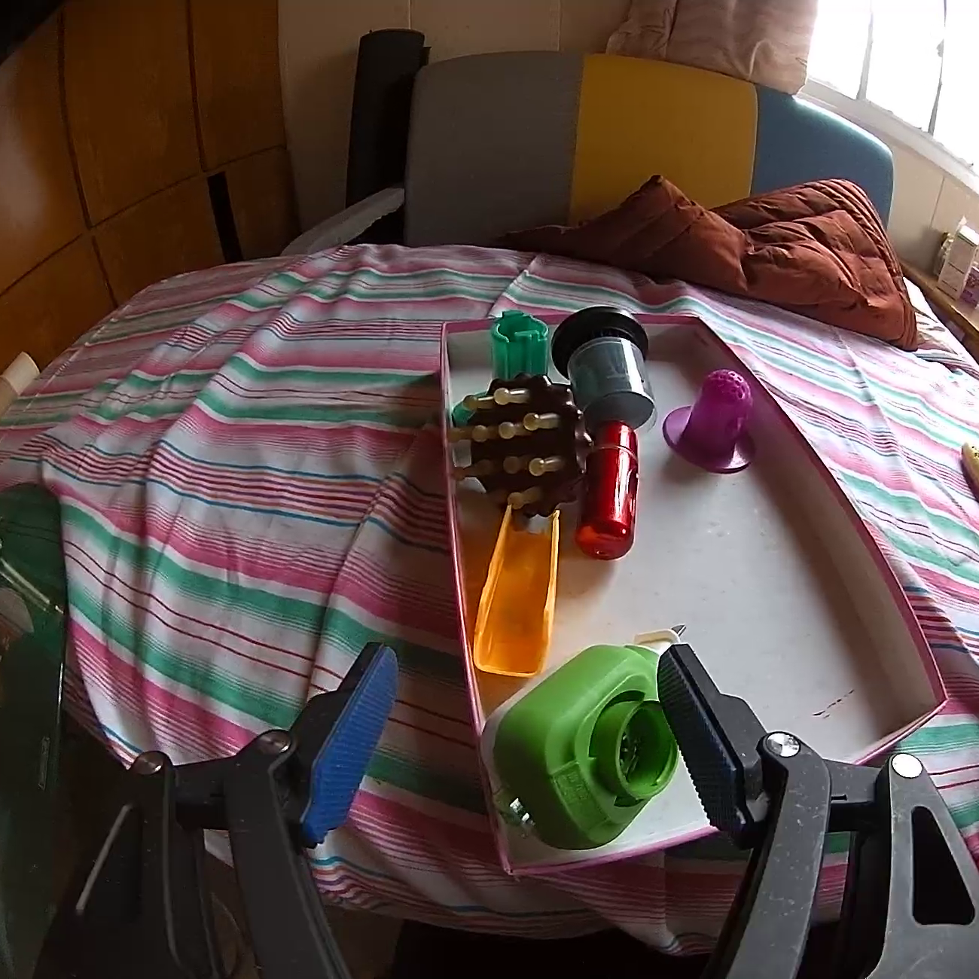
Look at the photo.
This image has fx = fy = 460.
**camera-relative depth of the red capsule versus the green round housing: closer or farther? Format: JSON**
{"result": "farther"}

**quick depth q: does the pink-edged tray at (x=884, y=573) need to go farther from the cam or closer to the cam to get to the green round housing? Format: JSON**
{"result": "closer"}

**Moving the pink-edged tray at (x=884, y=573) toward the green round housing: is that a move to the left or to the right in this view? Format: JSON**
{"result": "left"}

